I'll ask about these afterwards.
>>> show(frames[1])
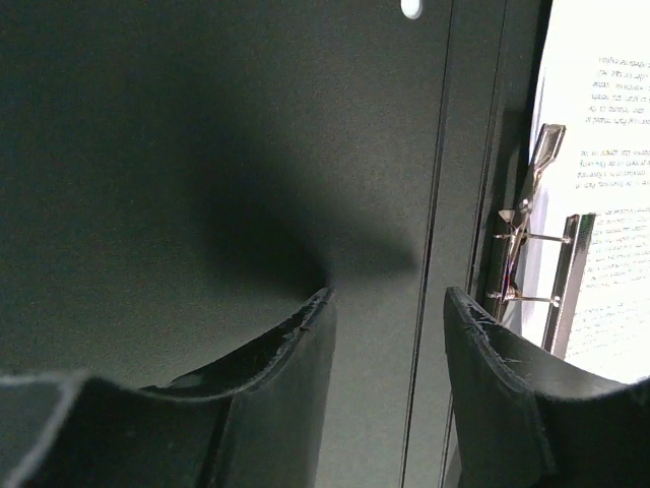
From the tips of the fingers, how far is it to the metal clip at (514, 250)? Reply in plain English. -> 61 millimeters in a straight line.
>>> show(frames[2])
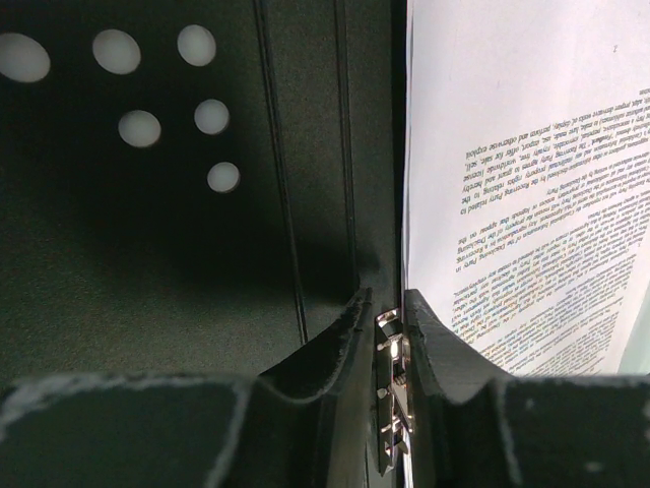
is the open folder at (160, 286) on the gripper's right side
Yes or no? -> No.
